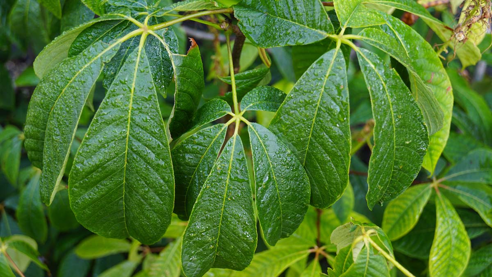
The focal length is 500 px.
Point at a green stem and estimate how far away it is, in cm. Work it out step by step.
Location: (190, 17)
Edge pixels: (148, 27), (231, 8)
Span in the image = √((231 - 148)² + (27 - 8)²) = 85 px
Real span ≈ 6.3 cm
Depth = focal length × real span / span in the image = 500 × 6.3 / 85 = 37.1 cm
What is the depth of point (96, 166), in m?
0.34
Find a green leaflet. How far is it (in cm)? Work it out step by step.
Location: (126, 161)
Edge pixels: (120, 237), (142, 37)
Span in the image = √((142 - 120)² + (237 - 37)²) = 201 px
Real span ≈ 13.7 cm
Depth = focal length × real span / span in the image = 500 × 13.7 / 201 = 34.1 cm
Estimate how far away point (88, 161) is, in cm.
33.8
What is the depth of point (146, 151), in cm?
34.1
